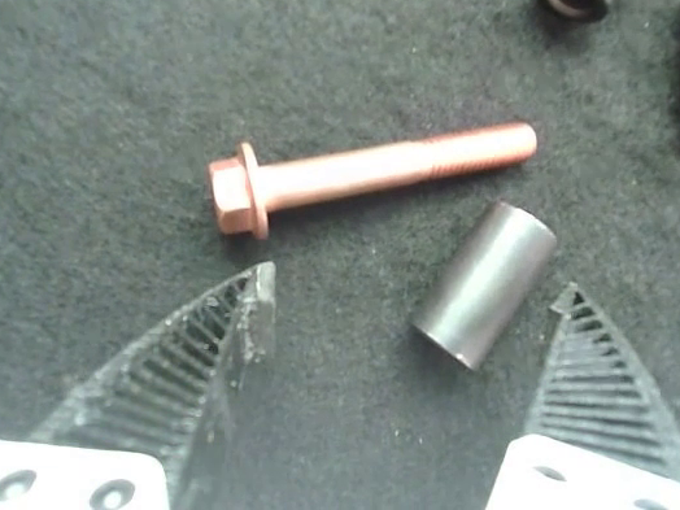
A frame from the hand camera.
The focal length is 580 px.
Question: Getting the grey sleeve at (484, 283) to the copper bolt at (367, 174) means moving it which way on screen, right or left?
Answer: left

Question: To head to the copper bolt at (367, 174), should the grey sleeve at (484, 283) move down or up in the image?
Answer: up

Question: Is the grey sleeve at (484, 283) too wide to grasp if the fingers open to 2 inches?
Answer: nope

